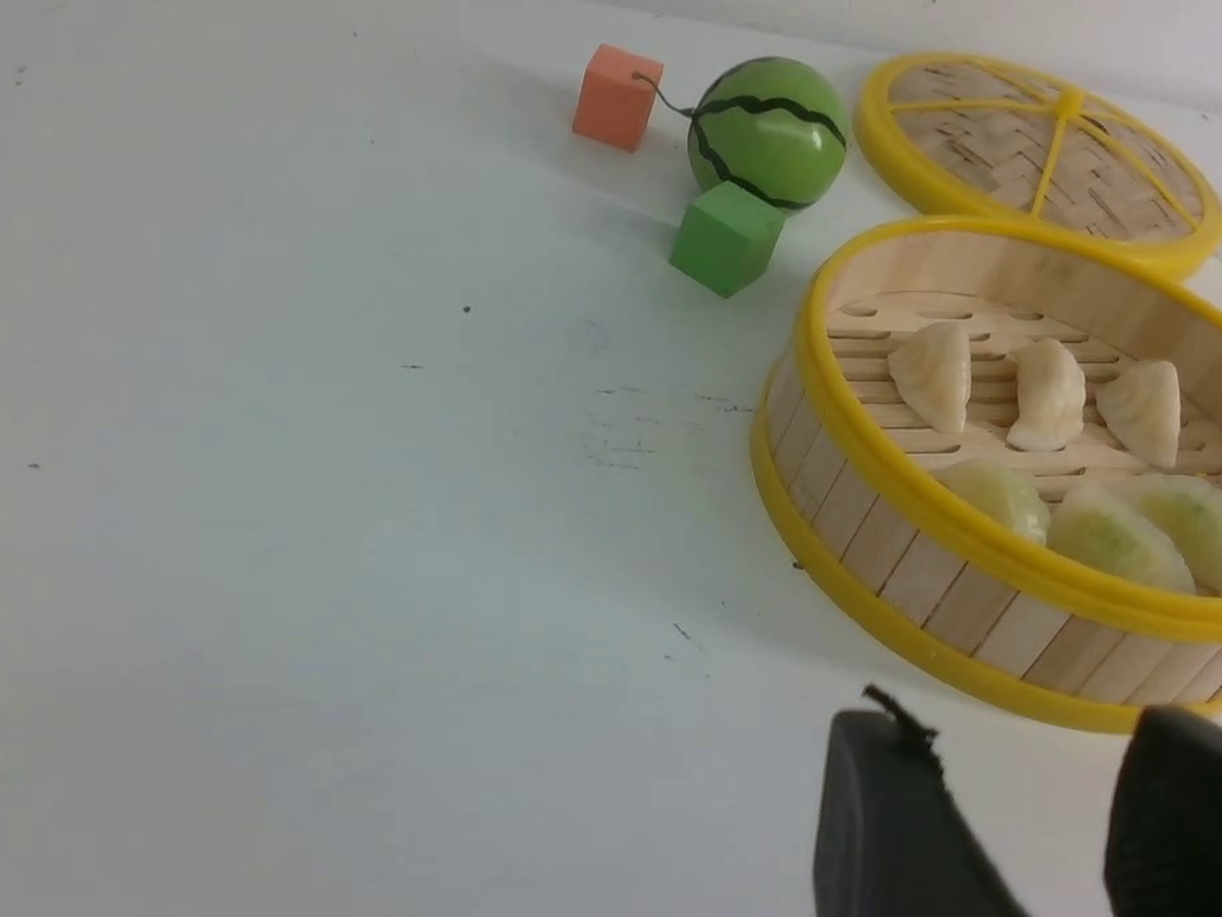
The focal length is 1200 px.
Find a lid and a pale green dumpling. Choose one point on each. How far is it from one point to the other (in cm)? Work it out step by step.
Lid: at (979, 131), depth ≈ 69.2 cm
Pale green dumpling: at (986, 482), depth ≈ 44.2 cm
Offset in the image plane ≈ 22.1 cm
Depth offset = 69.2 - 44.2 = 25.0 cm
Total distance = √(offset in the image plane² + depth offset²) = √(22.1² + 25.0²) = 33.4 cm
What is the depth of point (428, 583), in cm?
40.9
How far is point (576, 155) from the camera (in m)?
0.636
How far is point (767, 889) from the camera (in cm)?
35.6
